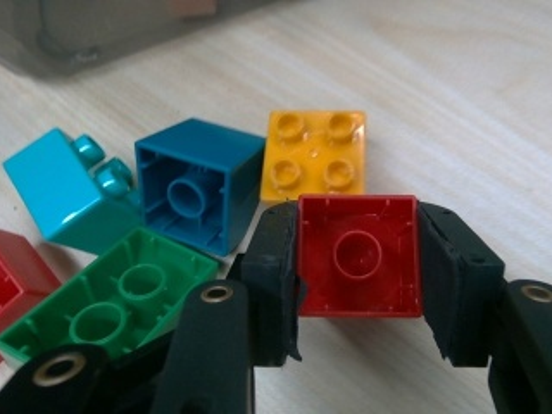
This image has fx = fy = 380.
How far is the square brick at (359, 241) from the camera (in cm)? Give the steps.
Real size ≈ 2.9 cm
Endpoints: (359, 195), (359, 316)
Size in pixels = 316 - 195 = 121 px
Distance from the camera = focal length · real size / size in pixels = 380 · 2.9 / 121 = 9.1 cm
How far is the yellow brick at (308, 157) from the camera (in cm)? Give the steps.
Real size ≈ 3.1 cm
Endpoints: (264, 157), (364, 157)
Size in pixels = 364 - 264 = 100 px
Distance from the camera = focal length · real size / size in pixels = 380 · 3.1 / 100 = 11.8 cm
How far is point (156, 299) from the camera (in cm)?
10.7
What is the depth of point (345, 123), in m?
0.12
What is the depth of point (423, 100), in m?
0.14
